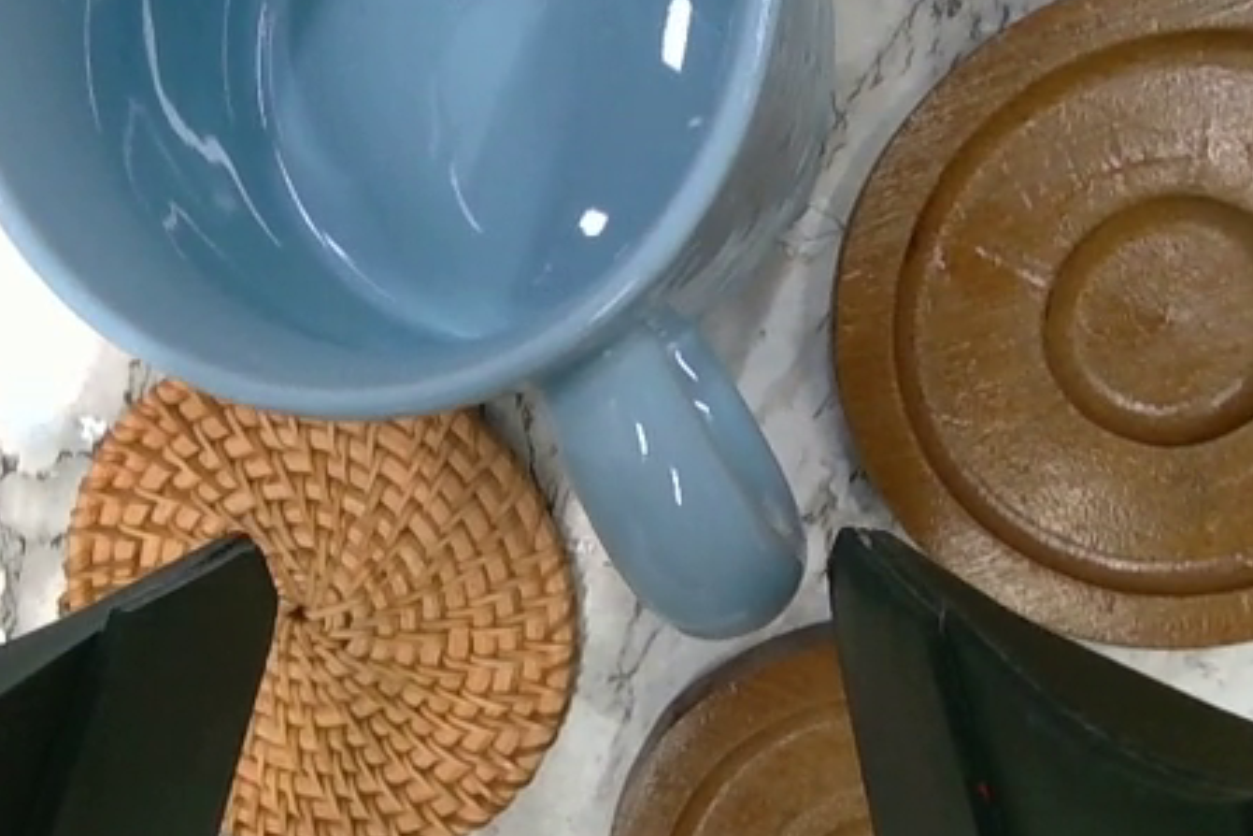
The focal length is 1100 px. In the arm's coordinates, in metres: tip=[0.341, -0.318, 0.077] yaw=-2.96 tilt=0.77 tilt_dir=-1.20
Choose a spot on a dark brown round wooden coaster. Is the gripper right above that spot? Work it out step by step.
Dark brown round wooden coaster: pixel (1161, 321)
Going straight down, the gripper lands at: (611, 485)
Offset right in the image ≈ 0.092 m
Offset up in the image ≈ 0.031 m
Image right, in the arm's axes = (cos(yaw), sin(yaw)) = (cos(-2.96), sin(-2.96)) = (-0.984, -0.181)
Image up, in the arm's axes = (-sin(yaw), cos(yaw)) = (0.181, -0.984)
Move = offset right · image right + offset up · image up = 0.092 · (-0.984, -0.181) + 0.031 · (0.181, -0.984) = (-0.085, -0.047) m
Target = tip + move = (0.341, -0.318) + (-0.085, -0.047) = (0.256, -0.365) m
Distance to move = √((-0.085)² + (-0.047)²) = 0.097 m
Lined up (within 0.02 m)? 0.097 ≥ 0.02, so no
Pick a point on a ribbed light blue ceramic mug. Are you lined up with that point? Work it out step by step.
Ribbed light blue ceramic mug: pixel (382, 68)
Going straight down, the gripper lands at: (611, 485)
Offset right in the image ≈ -0.037 m
Offset up in the image ≈ 0.073 m
Image right, in the arm's axes = (cos(yaw), sin(yaw)) = (cos(-2.96), sin(-2.96)) = (-0.984, -0.181)
Image up, in the arm's axes = (-sin(yaw), cos(yaw)) = (0.181, -0.984)
Move = offset right · image right + offset up · image up = -0.037 · (-0.984, -0.181) + 0.073 · (0.181, -0.984) = (0.050, -0.065) m
Target = tip + move = (0.341, -0.318) + (0.050, -0.065) = (0.391, -0.383) m
Distance to move = √(0.050² + (-0.065)²) = 0.082 m
Lined up (within 0.02 m)? 0.082 ≥ 0.02, so no
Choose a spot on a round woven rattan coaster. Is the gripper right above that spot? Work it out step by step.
Round woven rattan coaster: pixel (419, 669)
Going straight down, the gripper lands at: (611, 485)
Offset right in the image ≈ -0.038 m
Offset up in the image ≈ -0.037 m
Image right, in the arm's axes = (cos(yaw), sin(yaw)) = (cos(-2.96), sin(-2.96)) = (-0.984, -0.181)
Image up, in the arm's axes = (-sin(yaw), cos(yaw)) = (0.181, -0.984)
Move = offset right · image right + offset up · image up = -0.038 · (-0.984, -0.181) + (-0.037) · (0.181, -0.984) = (0.031, 0.043) m
Target = tip + move = (0.341, -0.318) + (0.031, 0.043) = (0.372, -0.275) m
Distance to move = √(0.031² + 0.043²) = 0.053 m
Lined up (within 0.02 m)? 0.053 ≥ 0.02, so no
